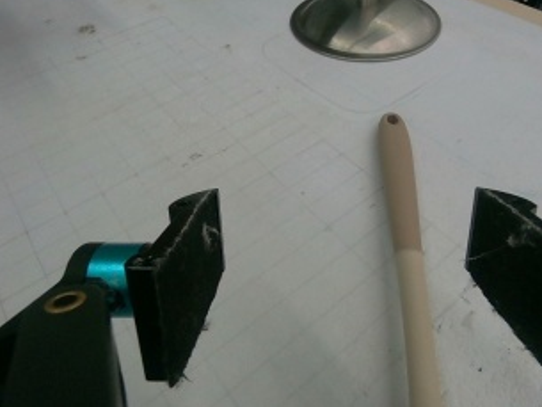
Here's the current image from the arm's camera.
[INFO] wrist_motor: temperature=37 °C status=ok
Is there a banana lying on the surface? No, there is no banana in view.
Does the camera see the surface at (432, 194) at a greater distance than the surface at (363, 354)? True or false? True
How far is the surface at (171, 199) from me, looking through this camera? Give it in millimeters. Digits only. 253
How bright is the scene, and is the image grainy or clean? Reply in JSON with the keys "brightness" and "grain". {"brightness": "dim", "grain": "grainy"}
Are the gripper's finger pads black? Yes, they are black.
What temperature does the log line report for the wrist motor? The log reports a wrist motor temperature of 37 °C.
distance from camera to the spot at pixel (404, 255)? Give it in millimeters. Digits only. 199
